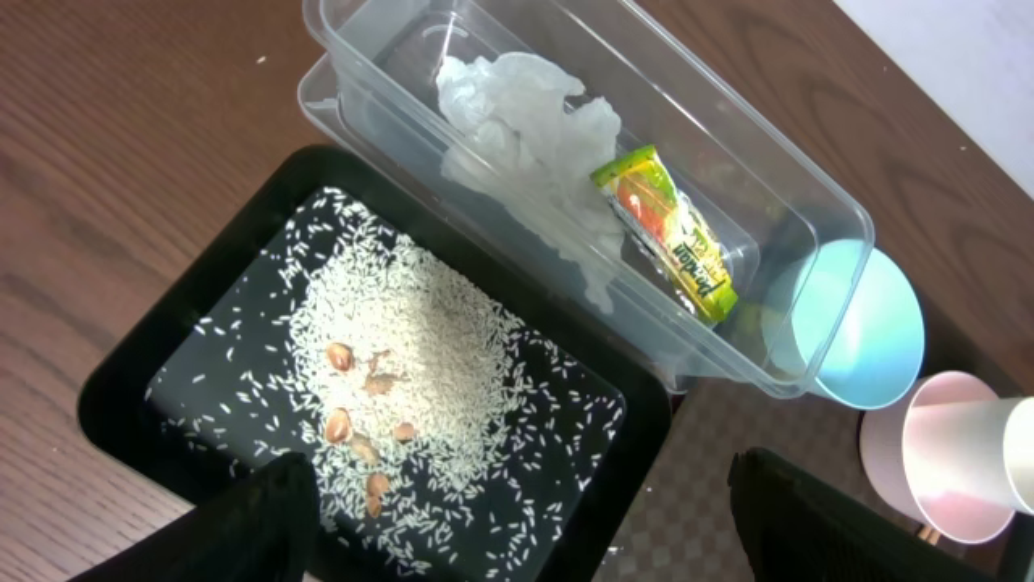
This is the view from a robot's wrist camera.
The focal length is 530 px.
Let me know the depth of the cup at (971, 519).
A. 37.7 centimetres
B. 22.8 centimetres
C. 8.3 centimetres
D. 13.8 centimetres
A
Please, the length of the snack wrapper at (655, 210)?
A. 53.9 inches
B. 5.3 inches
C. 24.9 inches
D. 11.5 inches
B
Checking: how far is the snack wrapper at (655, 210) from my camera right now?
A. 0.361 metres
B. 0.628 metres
A
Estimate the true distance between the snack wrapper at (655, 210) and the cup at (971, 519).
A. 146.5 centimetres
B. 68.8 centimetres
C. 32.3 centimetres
C
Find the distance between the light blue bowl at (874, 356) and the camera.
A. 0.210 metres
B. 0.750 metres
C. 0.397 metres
C
